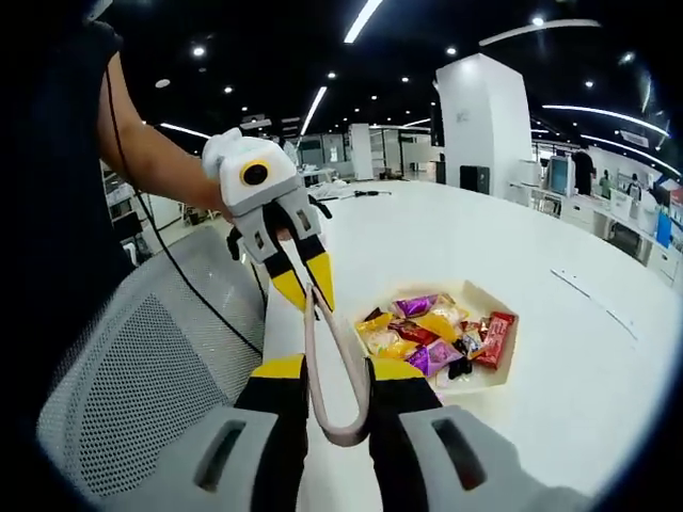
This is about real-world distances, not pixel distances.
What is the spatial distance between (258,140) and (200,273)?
0.673ft

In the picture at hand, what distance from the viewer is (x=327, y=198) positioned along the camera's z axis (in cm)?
116.8

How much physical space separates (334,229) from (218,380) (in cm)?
55.1

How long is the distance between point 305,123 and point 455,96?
3.934m

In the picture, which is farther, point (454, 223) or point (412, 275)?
point (454, 223)

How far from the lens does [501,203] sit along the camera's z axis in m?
0.919

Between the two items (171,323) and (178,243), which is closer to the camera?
(171,323)

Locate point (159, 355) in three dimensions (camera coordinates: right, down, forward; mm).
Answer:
(-173, 94, 151)

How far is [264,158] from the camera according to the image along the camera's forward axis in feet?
0.581

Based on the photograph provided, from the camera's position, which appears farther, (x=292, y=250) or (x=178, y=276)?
(x=292, y=250)

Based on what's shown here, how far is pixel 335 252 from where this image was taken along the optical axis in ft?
1.720

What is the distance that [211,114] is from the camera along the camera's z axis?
139.93 inches

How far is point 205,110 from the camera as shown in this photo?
3.260 m

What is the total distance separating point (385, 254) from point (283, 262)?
330mm

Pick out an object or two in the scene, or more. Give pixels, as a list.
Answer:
- chair (139, 373)

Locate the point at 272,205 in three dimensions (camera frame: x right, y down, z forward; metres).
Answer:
(-0.069, -0.056, 0.224)

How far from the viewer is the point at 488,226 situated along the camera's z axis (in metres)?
0.599

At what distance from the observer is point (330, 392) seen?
0.660ft
